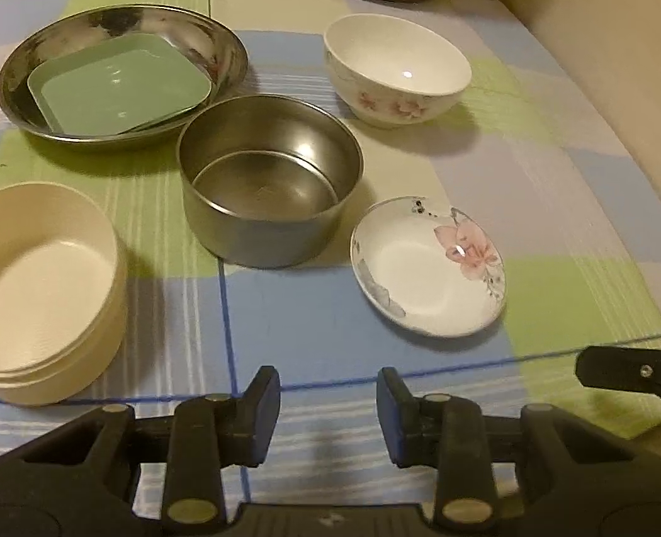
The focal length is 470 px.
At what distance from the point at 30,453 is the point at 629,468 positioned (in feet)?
0.349

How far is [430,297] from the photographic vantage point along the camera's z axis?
29.4cm

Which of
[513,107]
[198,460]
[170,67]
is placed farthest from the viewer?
[513,107]

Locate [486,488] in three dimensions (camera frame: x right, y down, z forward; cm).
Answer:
(2.5, 3.5, 6.5)

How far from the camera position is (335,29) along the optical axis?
13.99 inches

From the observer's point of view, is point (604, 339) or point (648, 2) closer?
point (604, 339)

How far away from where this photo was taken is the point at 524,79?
0.504 meters

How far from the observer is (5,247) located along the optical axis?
0.234 metres

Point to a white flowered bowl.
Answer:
[396,74]

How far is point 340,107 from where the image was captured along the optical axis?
1.281ft

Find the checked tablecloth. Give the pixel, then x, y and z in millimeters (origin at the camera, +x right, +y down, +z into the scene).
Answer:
(342, 330), at (7, 36, 272)

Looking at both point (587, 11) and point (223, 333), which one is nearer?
point (223, 333)

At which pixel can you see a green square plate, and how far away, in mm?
[122,88], 350 mm

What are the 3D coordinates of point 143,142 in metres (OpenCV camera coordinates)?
(-0.135, -0.091, 0.311)

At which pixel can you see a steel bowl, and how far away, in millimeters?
[271, 178], 322 millimeters

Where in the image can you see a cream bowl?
(25,293)

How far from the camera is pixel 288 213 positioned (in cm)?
31.2

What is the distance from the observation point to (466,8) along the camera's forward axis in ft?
1.953

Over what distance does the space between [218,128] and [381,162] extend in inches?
5.14

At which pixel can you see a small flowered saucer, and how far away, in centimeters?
(427,267), 30.8 centimeters

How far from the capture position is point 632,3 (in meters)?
0.424

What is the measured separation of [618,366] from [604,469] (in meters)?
0.157

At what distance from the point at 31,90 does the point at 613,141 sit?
612mm
